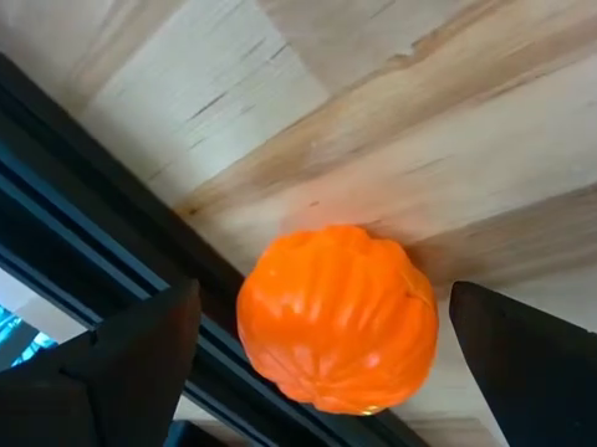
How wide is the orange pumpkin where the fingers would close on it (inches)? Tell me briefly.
The orange pumpkin: about 1.9 inches.
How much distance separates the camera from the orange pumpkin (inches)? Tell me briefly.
Around 3.5 inches.
